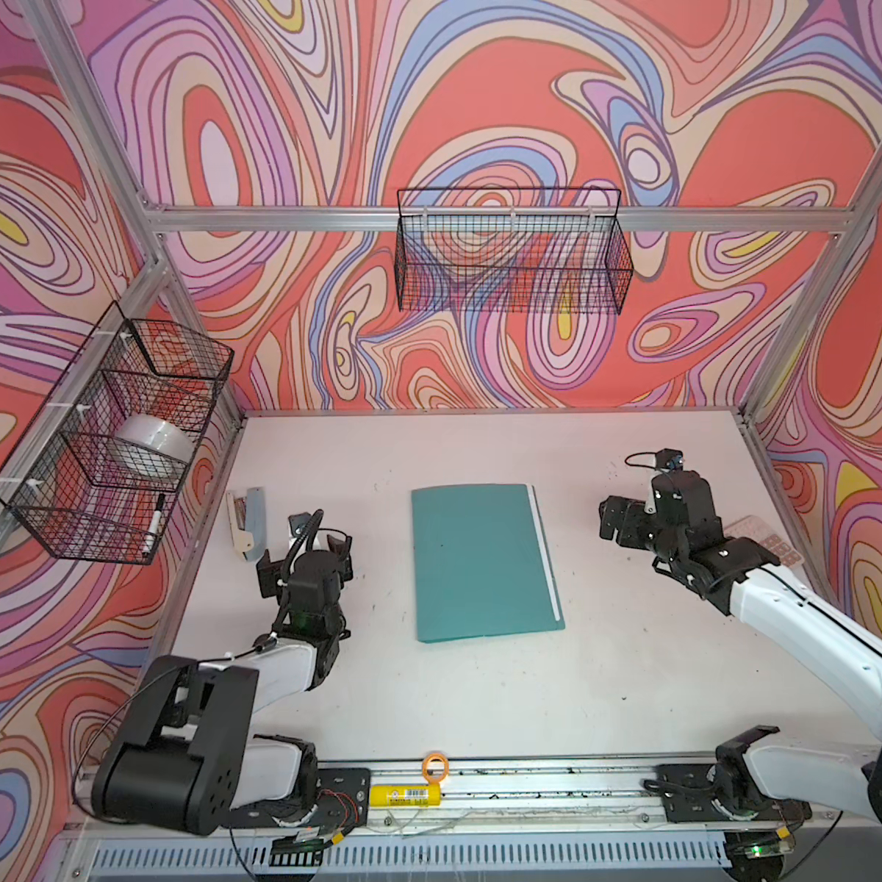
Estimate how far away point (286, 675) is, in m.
0.591
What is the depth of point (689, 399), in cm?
127.9
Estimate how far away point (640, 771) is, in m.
0.782
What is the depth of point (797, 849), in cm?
70.1
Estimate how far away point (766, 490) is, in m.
1.106
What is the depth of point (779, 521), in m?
1.054
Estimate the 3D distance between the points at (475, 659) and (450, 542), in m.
0.220
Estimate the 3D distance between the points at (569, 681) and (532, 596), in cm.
14.9
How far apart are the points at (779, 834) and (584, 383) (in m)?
0.867
